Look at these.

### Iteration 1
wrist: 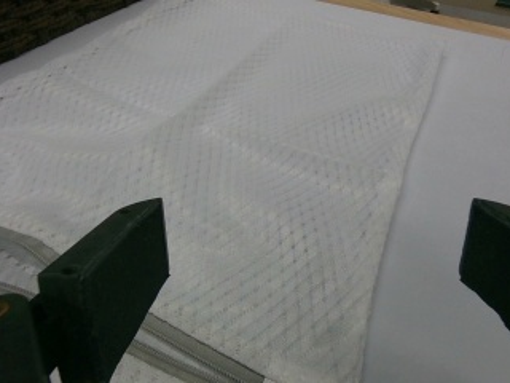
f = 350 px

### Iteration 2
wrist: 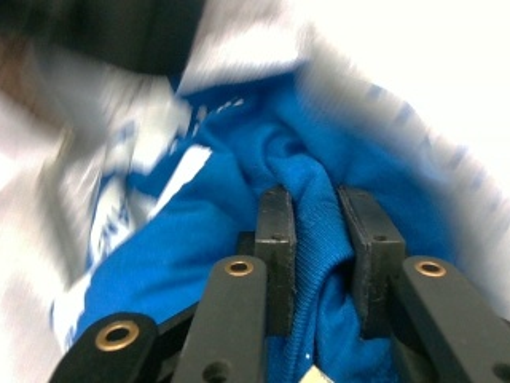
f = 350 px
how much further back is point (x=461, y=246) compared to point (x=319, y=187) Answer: 20 mm
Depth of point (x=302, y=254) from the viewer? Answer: 84 mm
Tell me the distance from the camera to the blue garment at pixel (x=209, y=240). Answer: 94 mm
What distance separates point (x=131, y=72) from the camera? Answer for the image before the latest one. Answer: 275 mm
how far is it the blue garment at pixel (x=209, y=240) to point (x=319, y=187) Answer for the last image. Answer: 33 mm
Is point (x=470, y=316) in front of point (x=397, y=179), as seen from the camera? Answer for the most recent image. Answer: yep
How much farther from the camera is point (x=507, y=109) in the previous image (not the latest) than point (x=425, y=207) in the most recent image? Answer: 148 mm
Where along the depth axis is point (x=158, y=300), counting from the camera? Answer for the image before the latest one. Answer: 153 mm
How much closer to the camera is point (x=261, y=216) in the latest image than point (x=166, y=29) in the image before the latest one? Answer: 240 mm
